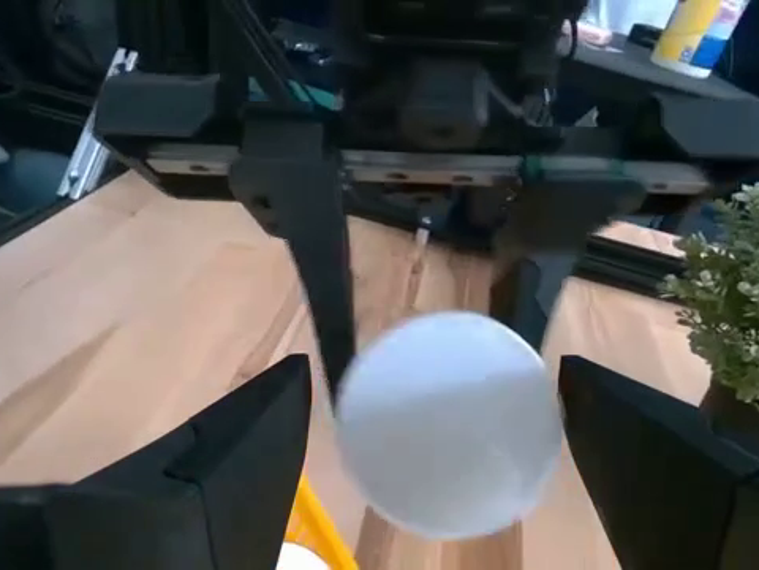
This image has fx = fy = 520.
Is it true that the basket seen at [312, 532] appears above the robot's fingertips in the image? No.
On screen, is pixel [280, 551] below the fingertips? Yes.
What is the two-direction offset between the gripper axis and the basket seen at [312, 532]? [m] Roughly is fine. It's 0.04 m left and 0.10 m down in the gripper's frame.
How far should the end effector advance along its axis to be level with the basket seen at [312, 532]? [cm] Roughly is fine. 6 cm along the approach axis.
